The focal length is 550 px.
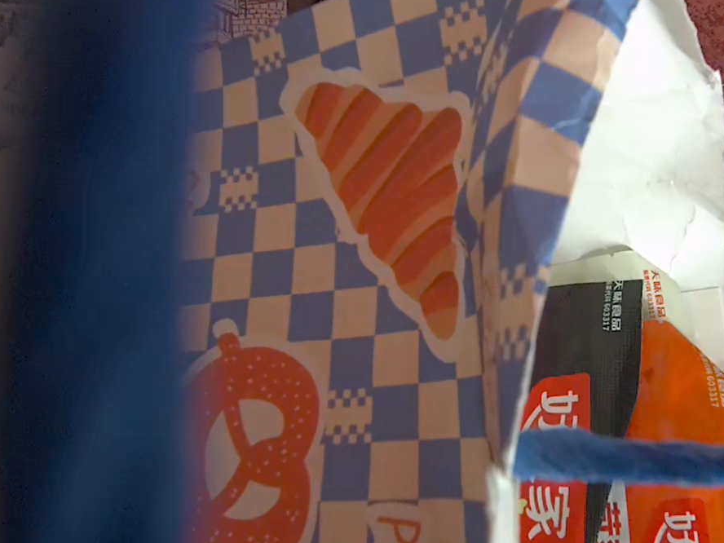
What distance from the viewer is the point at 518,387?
7.4 cm

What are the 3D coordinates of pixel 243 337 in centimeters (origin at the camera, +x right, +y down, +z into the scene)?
(-3.1, 1.8, 16.8)

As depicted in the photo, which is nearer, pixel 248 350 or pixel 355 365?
pixel 355 365

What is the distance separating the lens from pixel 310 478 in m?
0.145

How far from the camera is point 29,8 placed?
0.326m

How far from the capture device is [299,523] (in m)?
0.144

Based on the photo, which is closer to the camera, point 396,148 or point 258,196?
point 396,148

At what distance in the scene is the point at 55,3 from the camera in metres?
0.333

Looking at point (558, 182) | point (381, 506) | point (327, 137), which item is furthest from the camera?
point (327, 137)

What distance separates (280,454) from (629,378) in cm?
14.3

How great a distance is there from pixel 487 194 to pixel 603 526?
0.615 feet

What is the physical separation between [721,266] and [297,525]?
0.212m

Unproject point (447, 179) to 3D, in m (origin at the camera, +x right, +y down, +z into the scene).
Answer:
(0.021, -0.021, 0.134)

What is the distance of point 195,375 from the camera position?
0.577 ft

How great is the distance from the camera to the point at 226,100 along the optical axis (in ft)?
0.612

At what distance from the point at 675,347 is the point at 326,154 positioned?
6.43 inches

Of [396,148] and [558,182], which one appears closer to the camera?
[558,182]

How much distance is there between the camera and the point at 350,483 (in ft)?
0.453

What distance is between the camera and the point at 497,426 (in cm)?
7.8

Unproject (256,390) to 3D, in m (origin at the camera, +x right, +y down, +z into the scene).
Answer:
(-0.026, 0.031, 0.161)

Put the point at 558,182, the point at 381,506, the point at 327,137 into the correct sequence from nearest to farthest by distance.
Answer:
the point at 558,182 < the point at 381,506 < the point at 327,137

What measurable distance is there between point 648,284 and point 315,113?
160 mm

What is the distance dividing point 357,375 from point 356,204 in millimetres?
42
